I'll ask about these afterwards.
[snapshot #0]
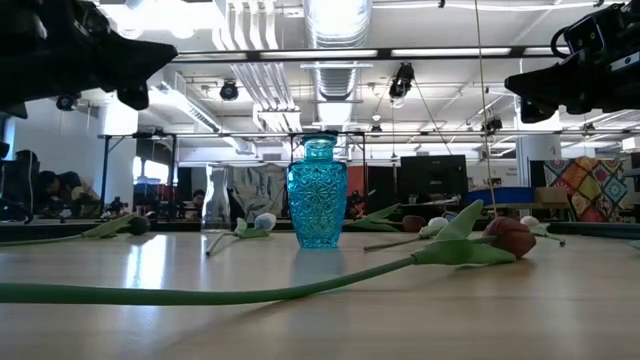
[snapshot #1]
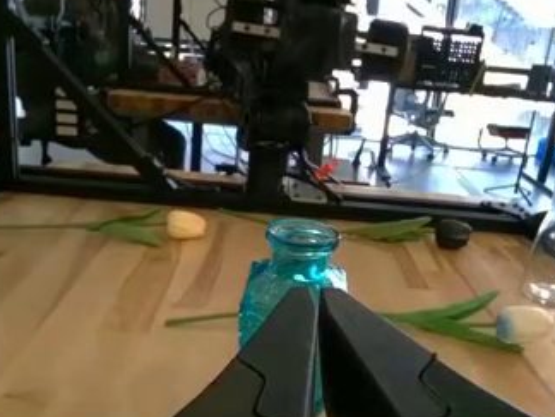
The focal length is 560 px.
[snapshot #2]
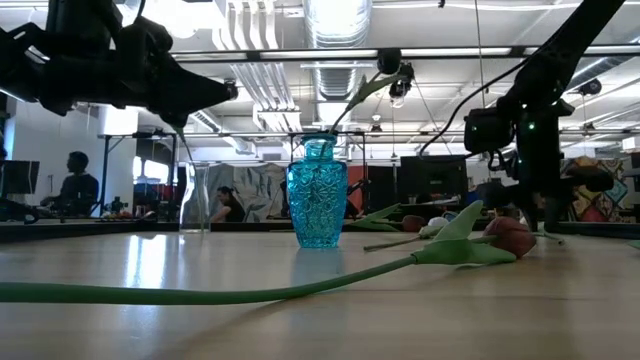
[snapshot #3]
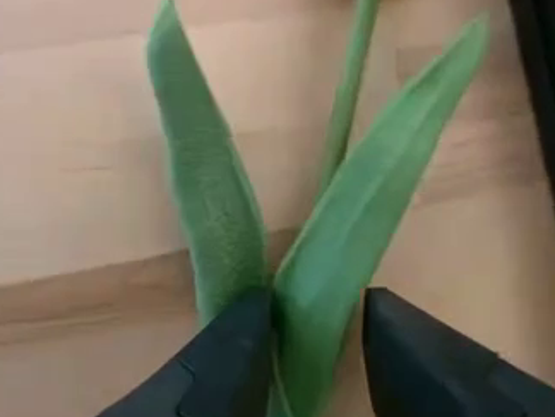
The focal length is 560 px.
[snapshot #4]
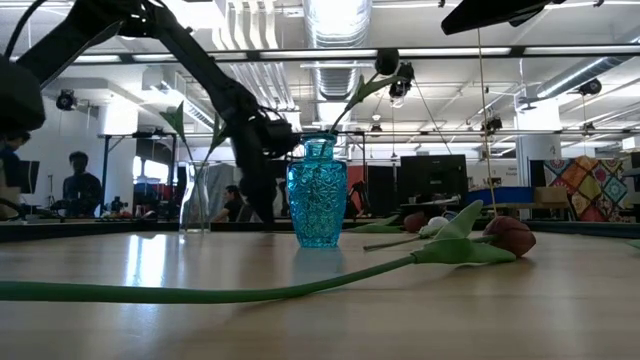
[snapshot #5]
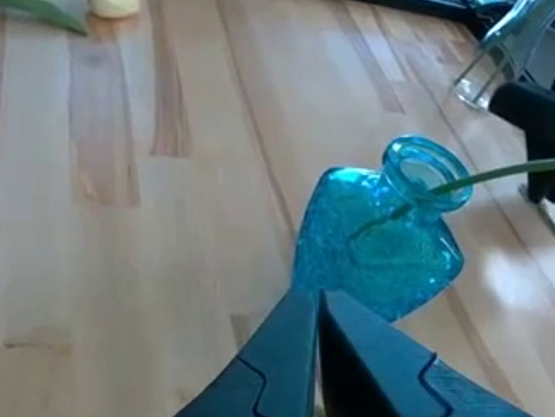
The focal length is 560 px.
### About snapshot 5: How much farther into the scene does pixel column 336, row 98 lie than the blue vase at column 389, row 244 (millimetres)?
Pixel column 336, row 98 is farther by 232 mm.

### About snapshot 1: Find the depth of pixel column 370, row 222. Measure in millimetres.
Maybe 764 mm.

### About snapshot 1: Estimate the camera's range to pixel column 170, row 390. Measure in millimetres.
It's roughly 383 mm from the lens.

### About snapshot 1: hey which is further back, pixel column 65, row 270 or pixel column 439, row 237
Pixel column 439, row 237 sits farther back.

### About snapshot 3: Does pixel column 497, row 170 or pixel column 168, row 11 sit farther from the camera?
Pixel column 497, row 170 is more distant.

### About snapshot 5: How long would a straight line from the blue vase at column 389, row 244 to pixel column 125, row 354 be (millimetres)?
roughly 149 mm

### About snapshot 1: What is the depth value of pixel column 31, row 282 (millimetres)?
Roughly 515 mm.

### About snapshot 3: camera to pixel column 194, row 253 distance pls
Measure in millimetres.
Its depth is about 100 mm.

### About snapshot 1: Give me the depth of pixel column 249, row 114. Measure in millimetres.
Roughly 703 mm from the viewpoint.

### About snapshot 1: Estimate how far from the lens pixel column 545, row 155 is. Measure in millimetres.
Somewhere near 4267 mm.

